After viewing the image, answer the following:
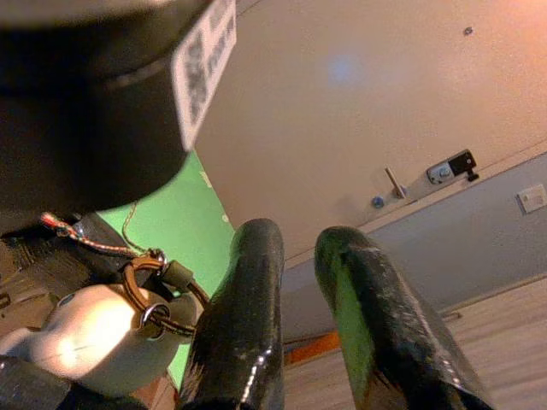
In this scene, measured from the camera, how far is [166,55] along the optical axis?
1.32 inches

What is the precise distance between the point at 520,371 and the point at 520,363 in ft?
0.073

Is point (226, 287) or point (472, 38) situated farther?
point (472, 38)

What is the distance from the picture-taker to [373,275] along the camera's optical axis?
0.067 meters

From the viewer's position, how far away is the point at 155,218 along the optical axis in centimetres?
64.7

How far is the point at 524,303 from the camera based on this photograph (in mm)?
911

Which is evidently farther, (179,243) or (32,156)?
(179,243)

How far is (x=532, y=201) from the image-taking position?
1125 millimetres

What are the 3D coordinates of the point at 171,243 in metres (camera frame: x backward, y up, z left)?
(-0.652, -0.078, 0.190)

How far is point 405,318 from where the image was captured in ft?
0.192

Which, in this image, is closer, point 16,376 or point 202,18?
point 202,18

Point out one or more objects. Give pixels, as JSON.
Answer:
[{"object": "ring", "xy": [131, 284]}]

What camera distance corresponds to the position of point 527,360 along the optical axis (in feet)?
2.568

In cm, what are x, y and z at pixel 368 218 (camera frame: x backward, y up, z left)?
(-124.4, -5.9, -35.1)

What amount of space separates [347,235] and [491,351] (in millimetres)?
982

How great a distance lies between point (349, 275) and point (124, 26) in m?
0.059

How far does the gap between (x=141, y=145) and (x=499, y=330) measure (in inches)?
42.69

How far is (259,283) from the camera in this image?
66 mm
